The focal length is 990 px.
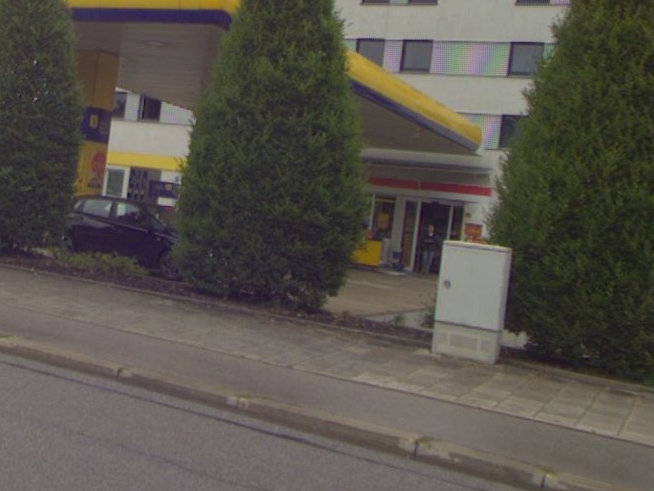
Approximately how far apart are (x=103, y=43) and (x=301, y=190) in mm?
9332

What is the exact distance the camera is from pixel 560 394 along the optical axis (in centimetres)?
1147

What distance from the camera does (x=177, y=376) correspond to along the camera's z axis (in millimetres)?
9182

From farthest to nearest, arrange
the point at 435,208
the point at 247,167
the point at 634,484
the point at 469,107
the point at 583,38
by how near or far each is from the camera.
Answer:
the point at 435,208 → the point at 469,107 → the point at 247,167 → the point at 583,38 → the point at 634,484

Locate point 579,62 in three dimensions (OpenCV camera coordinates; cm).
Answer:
(311, -225, 1353)

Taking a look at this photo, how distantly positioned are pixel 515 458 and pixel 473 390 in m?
2.53

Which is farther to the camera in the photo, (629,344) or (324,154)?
(324,154)

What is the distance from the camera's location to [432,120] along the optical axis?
1240 inches

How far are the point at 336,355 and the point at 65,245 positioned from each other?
24.2ft

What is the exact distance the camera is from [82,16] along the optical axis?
747 inches

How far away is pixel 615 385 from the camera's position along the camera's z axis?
490 inches

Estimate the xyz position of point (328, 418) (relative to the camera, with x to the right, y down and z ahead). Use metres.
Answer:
(-0.01, 1.39, 8.51)

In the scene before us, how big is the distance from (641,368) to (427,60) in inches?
1318

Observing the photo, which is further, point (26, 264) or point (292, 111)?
point (26, 264)

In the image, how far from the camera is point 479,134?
37.0 metres

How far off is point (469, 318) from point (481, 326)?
6.6 inches

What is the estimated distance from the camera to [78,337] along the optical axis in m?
10.4

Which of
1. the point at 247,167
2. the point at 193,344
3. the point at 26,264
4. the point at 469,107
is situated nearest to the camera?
the point at 193,344

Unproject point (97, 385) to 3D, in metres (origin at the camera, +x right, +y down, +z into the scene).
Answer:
(-2.03, 1.21, 8.58)

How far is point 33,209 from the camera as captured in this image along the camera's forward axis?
16439mm

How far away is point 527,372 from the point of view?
12452 mm

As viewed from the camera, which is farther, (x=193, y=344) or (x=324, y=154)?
(x=324, y=154)

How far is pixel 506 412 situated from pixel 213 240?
19.6 ft
